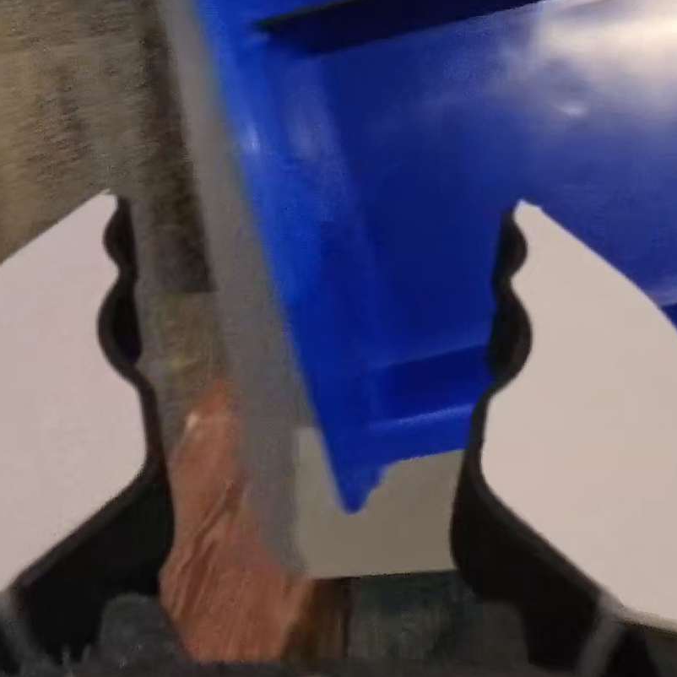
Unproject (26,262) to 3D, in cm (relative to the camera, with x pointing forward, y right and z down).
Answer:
(10.1, -4.8, -1.2)

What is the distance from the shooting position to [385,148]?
0.260 m

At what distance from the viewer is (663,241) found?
0.866 ft

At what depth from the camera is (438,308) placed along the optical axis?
0.915 feet

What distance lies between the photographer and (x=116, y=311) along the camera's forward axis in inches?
3.76

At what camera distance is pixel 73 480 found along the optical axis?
7.2cm

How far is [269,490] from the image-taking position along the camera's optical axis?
0.310 metres

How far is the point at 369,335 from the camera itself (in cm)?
27.1

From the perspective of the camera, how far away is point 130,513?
0.235ft

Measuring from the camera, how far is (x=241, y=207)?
273 millimetres
